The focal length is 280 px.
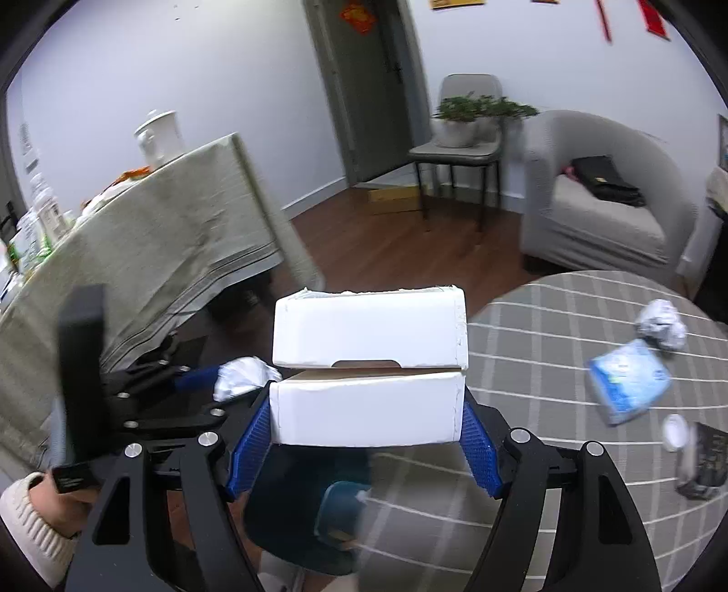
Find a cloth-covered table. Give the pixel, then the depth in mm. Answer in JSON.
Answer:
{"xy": [159, 255], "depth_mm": 401}

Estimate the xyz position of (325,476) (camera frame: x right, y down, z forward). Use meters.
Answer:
(-0.091, 0.406, 0.581)

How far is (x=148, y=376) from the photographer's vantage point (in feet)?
0.581

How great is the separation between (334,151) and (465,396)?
234.3 centimetres

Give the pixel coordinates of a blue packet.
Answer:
[630, 378]

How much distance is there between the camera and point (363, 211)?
70.09 inches

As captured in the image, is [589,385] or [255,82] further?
[255,82]

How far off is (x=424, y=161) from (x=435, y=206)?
1.660ft

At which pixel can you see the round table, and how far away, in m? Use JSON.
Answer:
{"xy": [557, 372], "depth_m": 0.180}

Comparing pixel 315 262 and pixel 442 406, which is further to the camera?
pixel 315 262

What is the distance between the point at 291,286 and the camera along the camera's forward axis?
1.279 meters

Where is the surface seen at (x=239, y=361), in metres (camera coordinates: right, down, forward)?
(-0.103, 0.045, 0.212)

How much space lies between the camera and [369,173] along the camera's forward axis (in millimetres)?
2315

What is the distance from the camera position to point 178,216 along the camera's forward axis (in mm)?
403

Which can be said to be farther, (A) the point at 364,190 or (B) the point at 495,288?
(A) the point at 364,190

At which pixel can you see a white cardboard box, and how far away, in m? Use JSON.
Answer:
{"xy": [369, 360], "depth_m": 0.101}

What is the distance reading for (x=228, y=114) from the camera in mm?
1293

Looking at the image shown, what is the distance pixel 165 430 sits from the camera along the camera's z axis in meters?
0.122

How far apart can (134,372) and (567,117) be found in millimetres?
1562

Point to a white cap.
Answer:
(676, 431)

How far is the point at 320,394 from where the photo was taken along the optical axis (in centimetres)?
9.9

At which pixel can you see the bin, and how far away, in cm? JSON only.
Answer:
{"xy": [296, 515], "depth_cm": 49.1}

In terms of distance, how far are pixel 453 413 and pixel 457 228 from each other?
1.440 m
